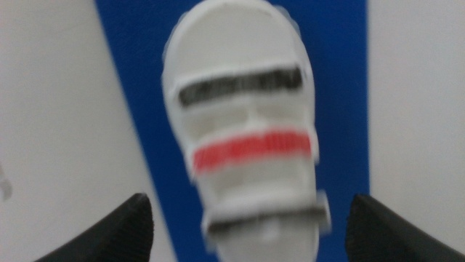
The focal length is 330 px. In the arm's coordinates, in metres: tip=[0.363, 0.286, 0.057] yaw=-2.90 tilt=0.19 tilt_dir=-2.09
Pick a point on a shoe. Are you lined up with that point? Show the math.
Shoe: at (243, 145)
Going straight down, the gripper lands at: (247, 221)
Offset right in the picture ~ -0.001 m
Offset up in the picture ~ 0.028 m
Picture right, in the arm's axes = (cos(yaw), sin(yaw)) = (cos(-2.90), sin(-2.90)) = (-0.971, -0.239)
Picture up, in the arm's axes = (-sin(yaw), cos(yaw)) = (0.239, -0.971)
Move = offset right * picture right + offset up * picture up = -0.001 * (-0.971, -0.239) + 0.028 * (0.239, -0.971) = (0.008, -0.027) m
Target = tip + move = (0.363, 0.286) + (0.008, -0.027) = (0.371, 0.259) m
Distance to move = sqrt(0.008**2 + (-0.027)**2) = 0.028 m
Lined up (within 0.02 m)? 0.028 >= 0.02, so no
